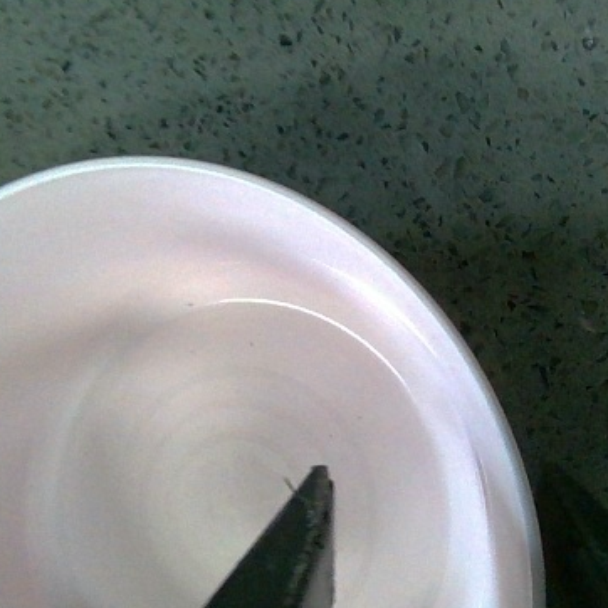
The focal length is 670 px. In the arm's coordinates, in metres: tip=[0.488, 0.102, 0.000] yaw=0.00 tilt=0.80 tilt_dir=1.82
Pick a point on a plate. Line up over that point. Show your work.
Plate: pixel (96, 377)
Spot straight below the gripper: (453, 486)
Error right in the picture ~ -0.073 m
Error up in the picture ~ 0.021 m
Picture right, in the arm's axes = (cos(yaw), sin(yaw)) = (cos(0.00), sin(0.00)) = (1.000, 0.000)
Picture up, in the arm's axes = (-sin(yaw), cos(yaw)) = (0.000, 1.000)
Move = error right * picture right + error up * picture up = -0.073 * (1.000, 0.000) + 0.021 * (0.000, 1.000) = (-0.073, 0.021) m
Target = tip + move = (0.488, 0.102) + (-0.073, 0.021) = (0.415, 0.123) m
Distance to move = sqrt((-0.073)**2 + 0.021**2) = 0.076 m
Lined up to begin with (within 0.02 m)? 0.076 >= 0.02, so no
